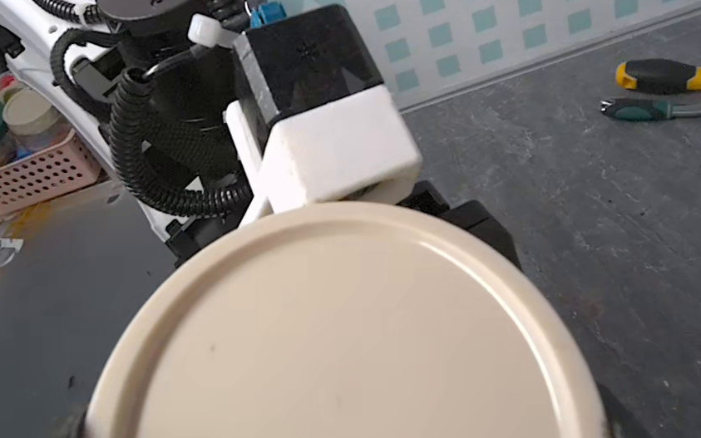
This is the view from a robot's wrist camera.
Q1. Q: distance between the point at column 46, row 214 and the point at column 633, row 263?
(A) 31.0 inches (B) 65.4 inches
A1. A

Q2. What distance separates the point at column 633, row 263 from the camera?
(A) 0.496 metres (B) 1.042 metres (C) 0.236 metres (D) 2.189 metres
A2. A

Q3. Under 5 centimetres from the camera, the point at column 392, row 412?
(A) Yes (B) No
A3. B

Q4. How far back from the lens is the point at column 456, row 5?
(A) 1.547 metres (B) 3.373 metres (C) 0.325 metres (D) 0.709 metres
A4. D

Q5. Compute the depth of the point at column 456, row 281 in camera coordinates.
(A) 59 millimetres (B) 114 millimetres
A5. B

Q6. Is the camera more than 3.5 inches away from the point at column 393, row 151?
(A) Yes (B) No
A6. A

